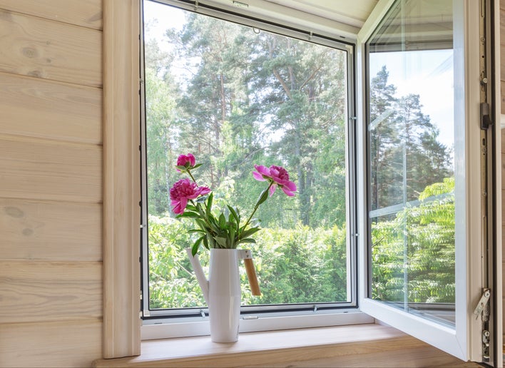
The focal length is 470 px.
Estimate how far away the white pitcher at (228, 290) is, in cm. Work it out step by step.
Edges: (210, 250), (236, 341)
Physical size ~ 26.7 cm
Size in pixels = sqrt((236 - 210)**2 + (341 - 250)**2) = 95 px
Distance = focal length * physical size / size in pixels = 470 * 26.7 / 95 = 132.1 cm
